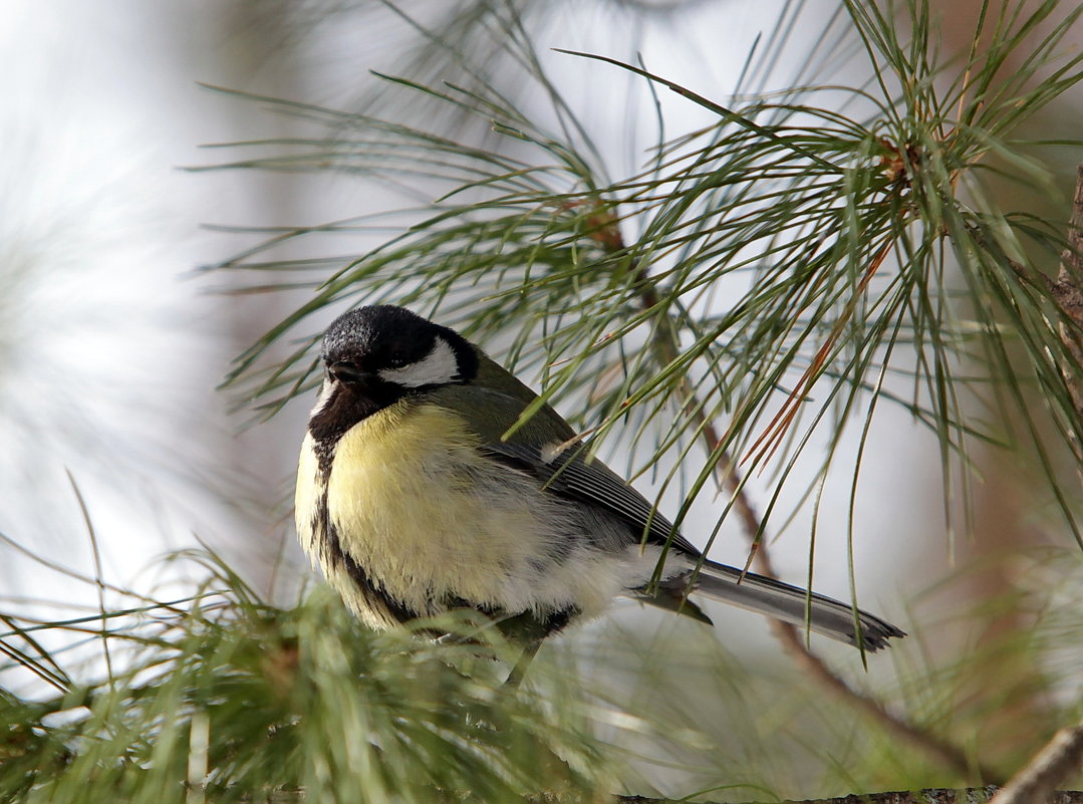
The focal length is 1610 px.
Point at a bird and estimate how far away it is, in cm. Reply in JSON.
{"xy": [494, 500], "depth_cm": 31.0}
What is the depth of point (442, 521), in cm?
30.1
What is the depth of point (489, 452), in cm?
31.6
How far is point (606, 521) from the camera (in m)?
0.329
